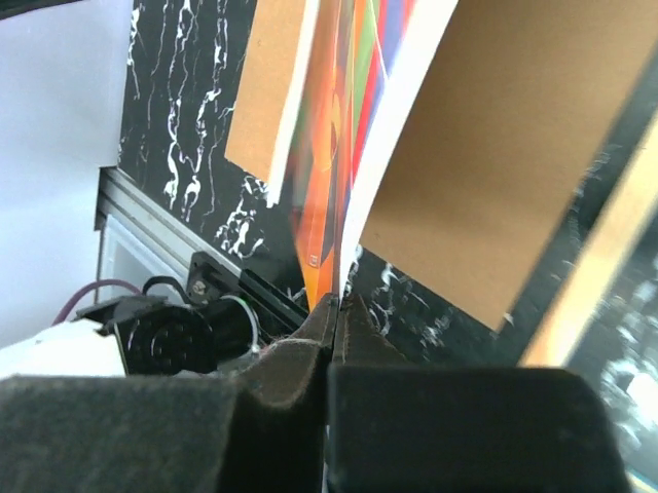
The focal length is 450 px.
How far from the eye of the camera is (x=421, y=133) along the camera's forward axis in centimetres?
31.2

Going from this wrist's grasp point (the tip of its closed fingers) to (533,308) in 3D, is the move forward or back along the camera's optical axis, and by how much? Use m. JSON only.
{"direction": "forward", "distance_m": 0.131}

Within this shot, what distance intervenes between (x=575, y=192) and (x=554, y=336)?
9.2 centimetres

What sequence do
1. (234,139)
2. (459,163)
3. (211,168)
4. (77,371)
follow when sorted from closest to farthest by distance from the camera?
(459,163) → (77,371) → (234,139) → (211,168)

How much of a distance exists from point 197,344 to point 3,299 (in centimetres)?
36.8

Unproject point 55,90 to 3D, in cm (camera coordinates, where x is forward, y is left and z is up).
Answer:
(52.1, 30.5, 17.4)

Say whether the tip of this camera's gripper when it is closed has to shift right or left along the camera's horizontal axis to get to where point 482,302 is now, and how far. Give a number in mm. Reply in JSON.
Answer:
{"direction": "right", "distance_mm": 102}

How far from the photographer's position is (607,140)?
0.788 ft

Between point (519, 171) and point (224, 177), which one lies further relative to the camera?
point (224, 177)

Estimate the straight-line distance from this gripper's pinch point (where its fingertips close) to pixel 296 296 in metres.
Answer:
0.274

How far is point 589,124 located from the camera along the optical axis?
0.245m

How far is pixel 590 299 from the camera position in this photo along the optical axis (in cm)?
25.7

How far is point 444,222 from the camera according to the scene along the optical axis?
310mm

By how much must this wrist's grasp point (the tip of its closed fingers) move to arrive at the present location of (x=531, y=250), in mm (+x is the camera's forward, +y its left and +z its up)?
(125, -125, 17)

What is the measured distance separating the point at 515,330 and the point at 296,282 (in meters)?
0.202

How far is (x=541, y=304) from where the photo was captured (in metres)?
0.277

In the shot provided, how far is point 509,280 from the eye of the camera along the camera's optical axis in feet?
0.936

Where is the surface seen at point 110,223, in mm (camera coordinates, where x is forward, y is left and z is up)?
(630, 297, 31)

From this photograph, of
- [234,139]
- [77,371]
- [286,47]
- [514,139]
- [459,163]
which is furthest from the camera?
[234,139]

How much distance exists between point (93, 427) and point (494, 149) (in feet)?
0.944

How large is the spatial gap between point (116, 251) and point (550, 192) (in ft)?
1.852

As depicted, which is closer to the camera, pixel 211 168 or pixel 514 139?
pixel 514 139

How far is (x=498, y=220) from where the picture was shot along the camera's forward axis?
286mm

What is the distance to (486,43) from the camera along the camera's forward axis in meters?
0.275

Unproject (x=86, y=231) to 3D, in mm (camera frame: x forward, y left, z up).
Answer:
(632, 329, 20)

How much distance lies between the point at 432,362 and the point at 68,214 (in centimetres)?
51.0

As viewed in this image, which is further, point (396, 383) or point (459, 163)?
point (459, 163)
